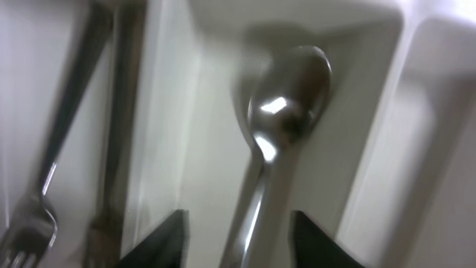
Check the distance from my fingertips to the spoon handle located at (243,238). No need to be exact.
85 millimetres.

